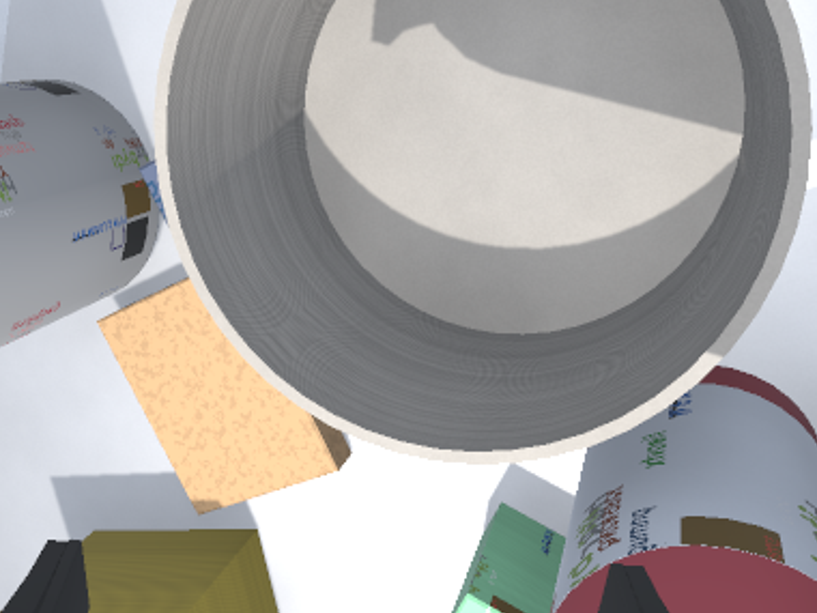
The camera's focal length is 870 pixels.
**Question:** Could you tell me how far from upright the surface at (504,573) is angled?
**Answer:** 0°

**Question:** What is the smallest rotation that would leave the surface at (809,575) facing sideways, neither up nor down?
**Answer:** 1°

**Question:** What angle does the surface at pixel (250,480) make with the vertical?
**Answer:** 90°

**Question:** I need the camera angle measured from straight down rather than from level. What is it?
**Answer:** 23°

